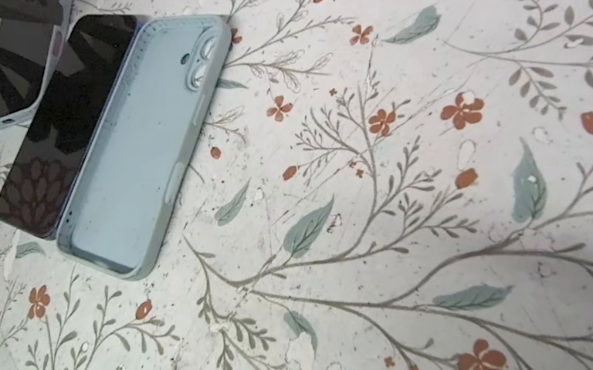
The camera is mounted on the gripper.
What's the z-distance of the surface at (x=264, y=52) from the camera? Reply in plain English. -> The depth of the surface at (x=264, y=52) is 11.4 in.
Say how far the surface at (x=526, y=29) is from the surface at (x=59, y=339). Reply in plain English. -> A straight line from the surface at (x=526, y=29) to the surface at (x=59, y=339) would be 11.0 in long.
Quick check: how far is the surface at (x=264, y=52) from the surface at (x=157, y=193)? Reply in plain English. -> Taking depth into account, the surface at (x=264, y=52) and the surface at (x=157, y=193) are 3.7 in apart.
Kindly provide the distance between the surface at (x=333, y=93) and the surface at (x=379, y=57). Reply in plain English. -> The distance from the surface at (x=333, y=93) to the surface at (x=379, y=57) is 1.1 in.
Estimate depth: the surface at (x=157, y=193). Reply in plain English. -> Looking through the camera, the surface at (x=157, y=193) is about 11.3 in away.
From the camera's point of view, is the surface at (x=59, y=339) or the surface at (x=76, y=10) farther away? Reply in plain English. -> Comparing the surface at (x=59, y=339) and the surface at (x=76, y=10), the more distant object is the surface at (x=76, y=10).
What's the camera depth reading for the surface at (x=379, y=57)? Reply in plain English. -> The distance from the camera to the surface at (x=379, y=57) is 9.9 in.
